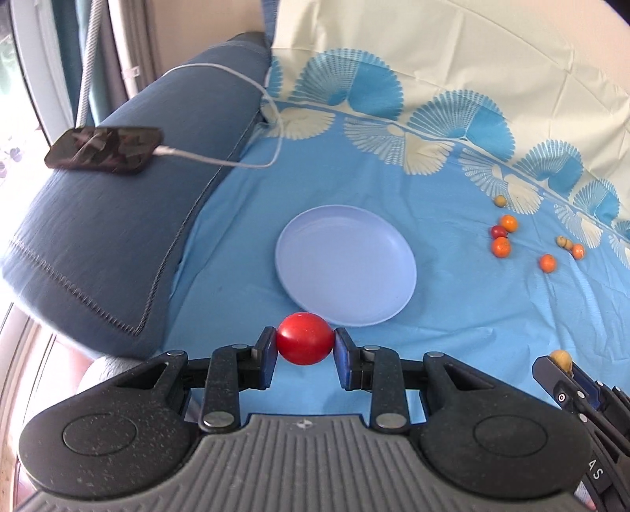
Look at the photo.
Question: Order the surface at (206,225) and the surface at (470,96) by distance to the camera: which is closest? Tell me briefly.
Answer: The surface at (206,225) is the nearer one.

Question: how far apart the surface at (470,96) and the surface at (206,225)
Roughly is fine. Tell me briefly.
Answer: approx 62 cm

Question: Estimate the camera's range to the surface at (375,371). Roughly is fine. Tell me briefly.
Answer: Roughly 9 cm from the viewpoint.

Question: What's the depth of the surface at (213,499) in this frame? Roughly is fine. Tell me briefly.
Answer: 4 cm.

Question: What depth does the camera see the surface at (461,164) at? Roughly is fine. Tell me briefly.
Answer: Roughly 58 cm.

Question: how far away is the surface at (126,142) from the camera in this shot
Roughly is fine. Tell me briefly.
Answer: The surface at (126,142) sits about 27 cm away.

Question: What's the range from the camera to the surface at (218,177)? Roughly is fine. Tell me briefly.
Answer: 45 cm from the camera.

